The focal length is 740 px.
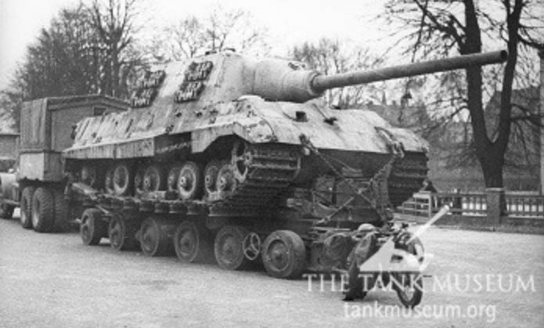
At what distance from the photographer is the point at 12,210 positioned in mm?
24078

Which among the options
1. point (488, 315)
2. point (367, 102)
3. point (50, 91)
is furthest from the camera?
point (367, 102)

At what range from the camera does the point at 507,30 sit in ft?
76.3

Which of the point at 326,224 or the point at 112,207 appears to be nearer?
the point at 326,224

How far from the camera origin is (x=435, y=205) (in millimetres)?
26406

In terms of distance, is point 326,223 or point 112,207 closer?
point 326,223

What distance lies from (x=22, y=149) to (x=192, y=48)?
22595mm

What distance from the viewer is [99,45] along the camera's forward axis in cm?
4034

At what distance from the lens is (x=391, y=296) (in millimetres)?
9477

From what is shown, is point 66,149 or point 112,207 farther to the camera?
point 66,149

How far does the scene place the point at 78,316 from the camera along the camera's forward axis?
7840 mm

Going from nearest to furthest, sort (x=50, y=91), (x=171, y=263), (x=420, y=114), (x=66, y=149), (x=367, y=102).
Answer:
(x=171, y=263) < (x=66, y=149) < (x=420, y=114) < (x=50, y=91) < (x=367, y=102)

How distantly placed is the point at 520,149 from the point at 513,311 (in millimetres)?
27263

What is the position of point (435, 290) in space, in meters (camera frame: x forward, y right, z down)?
(10.15, 2.24, 1.73)

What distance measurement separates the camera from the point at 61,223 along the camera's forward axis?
1909 cm

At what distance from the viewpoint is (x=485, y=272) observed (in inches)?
477

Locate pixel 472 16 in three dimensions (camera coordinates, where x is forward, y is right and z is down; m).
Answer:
(25.58, 6.93, -5.09)

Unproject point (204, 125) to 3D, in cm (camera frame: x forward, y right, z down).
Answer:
(1238, -113, -64)

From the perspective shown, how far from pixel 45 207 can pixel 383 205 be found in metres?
10.1

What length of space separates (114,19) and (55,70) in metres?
4.11

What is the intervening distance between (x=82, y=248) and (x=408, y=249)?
8.75 m

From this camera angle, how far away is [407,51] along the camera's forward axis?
25.4m

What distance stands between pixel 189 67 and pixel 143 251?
368cm
